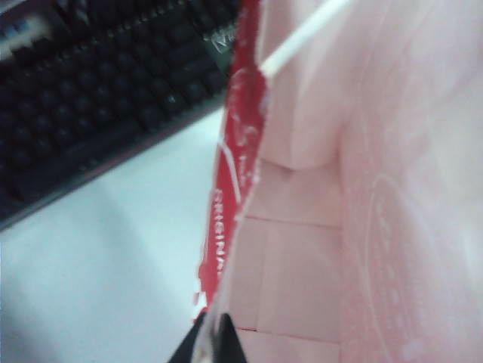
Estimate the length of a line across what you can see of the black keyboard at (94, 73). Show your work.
Physical size ≈ 14.8 cm
Opposite edges: (65, 21), (138, 151)
Size in the image = √((138 − 65)² + (151 − 21)²) = 149 px
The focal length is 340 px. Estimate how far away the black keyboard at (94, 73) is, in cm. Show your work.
Depth = focal length × physical size / size in the image = 340 × 14.8 / 149 = 33.8 cm
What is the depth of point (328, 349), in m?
0.270
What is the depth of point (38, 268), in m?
0.307
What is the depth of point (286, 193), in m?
0.300
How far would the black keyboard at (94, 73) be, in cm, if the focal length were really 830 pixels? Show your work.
Depth = focal length × physical size / size in the image = 830 × 14.8 / 149 = 82.4 cm
